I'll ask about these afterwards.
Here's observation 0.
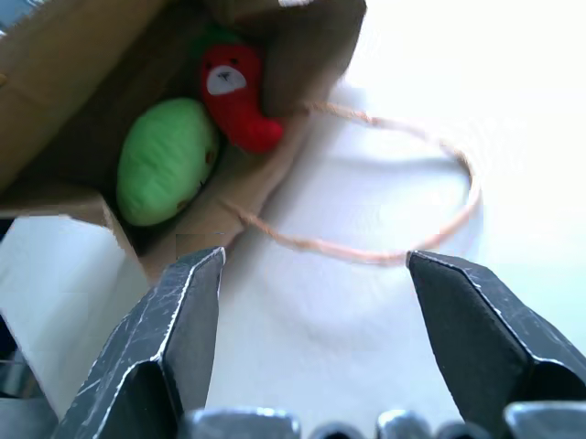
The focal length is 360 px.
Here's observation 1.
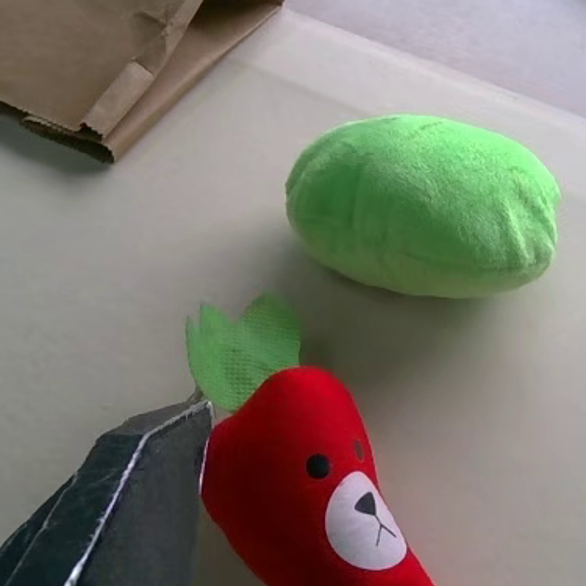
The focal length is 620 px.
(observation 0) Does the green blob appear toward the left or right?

left

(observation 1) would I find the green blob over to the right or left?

right

